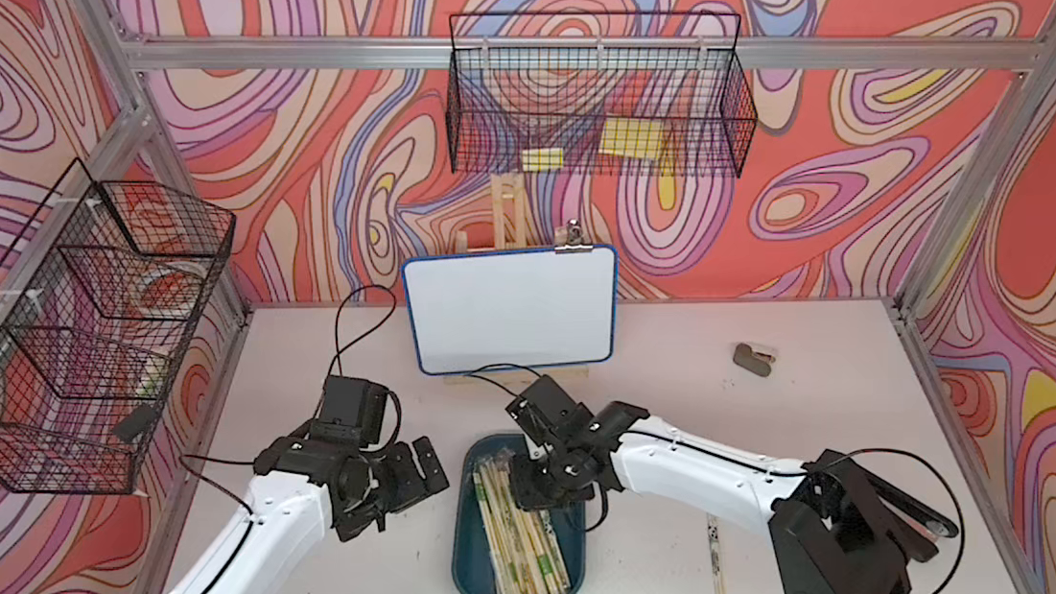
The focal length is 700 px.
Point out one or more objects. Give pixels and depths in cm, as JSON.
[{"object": "yellow sticky note", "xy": [626, 137], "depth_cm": 91.2}, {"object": "aluminium frame post", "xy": [980, 178], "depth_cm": 104.9}, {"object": "olive and white stapler", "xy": [744, 356], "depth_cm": 112.8}]
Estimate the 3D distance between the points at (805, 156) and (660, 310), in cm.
34.5
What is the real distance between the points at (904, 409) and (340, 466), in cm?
90.1
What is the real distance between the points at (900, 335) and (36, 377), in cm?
123.8
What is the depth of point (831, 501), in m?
0.581
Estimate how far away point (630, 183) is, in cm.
109.3
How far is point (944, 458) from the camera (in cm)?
103.6
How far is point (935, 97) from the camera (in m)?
0.986
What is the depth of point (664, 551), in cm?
93.9
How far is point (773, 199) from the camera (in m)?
1.116
